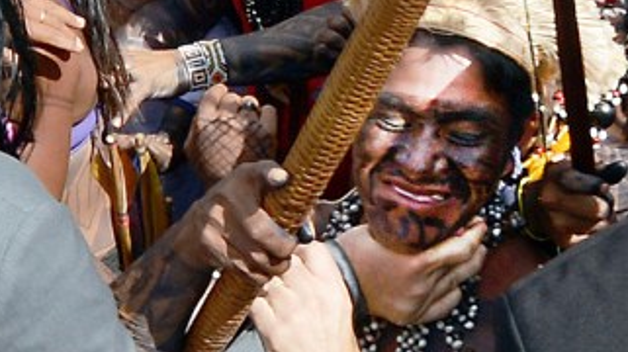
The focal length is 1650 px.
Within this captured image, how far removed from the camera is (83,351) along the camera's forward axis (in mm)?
1919

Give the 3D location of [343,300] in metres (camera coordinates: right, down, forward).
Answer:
(0.04, 0.18, 2.33)

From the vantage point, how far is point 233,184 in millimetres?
2313

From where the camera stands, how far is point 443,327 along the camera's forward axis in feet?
8.54

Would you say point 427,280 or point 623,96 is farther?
point 623,96

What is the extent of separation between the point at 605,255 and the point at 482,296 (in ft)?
2.79

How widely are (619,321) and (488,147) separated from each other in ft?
2.87

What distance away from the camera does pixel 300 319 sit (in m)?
2.28

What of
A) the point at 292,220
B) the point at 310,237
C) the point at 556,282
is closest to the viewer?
the point at 556,282

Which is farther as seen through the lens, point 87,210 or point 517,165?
point 87,210

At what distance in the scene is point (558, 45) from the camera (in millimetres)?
2308

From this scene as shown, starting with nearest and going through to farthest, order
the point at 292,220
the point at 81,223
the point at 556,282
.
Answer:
the point at 556,282, the point at 292,220, the point at 81,223

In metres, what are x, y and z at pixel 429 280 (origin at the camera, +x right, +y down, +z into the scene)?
(0.18, 0.16, 2.57)

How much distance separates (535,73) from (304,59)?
1167 millimetres

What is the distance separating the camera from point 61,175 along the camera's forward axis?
114 inches

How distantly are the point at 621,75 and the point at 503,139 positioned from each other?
9.1 inches

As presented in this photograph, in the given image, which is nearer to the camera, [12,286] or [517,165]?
[12,286]

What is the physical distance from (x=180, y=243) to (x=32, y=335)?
2.16 feet

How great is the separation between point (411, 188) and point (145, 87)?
3.80 ft

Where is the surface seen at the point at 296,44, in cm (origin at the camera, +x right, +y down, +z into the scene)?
(-4, -29, 362)

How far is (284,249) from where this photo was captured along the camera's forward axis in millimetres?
2256

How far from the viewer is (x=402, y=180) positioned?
8.41ft

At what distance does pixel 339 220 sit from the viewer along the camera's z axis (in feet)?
8.99
